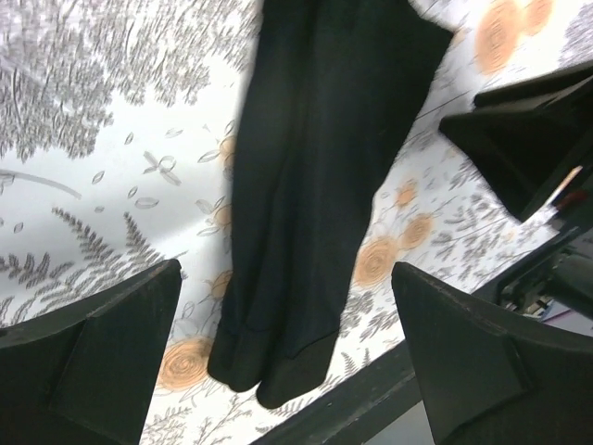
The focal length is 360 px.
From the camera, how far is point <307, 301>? The camera is 187 millimetres from point <307, 301>.
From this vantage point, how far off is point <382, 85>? 200 millimetres.
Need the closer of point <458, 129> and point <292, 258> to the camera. Point <292, 258> is the nearer one.
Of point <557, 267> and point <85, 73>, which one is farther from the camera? The farther one is point <557, 267>.
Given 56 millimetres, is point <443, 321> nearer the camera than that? no
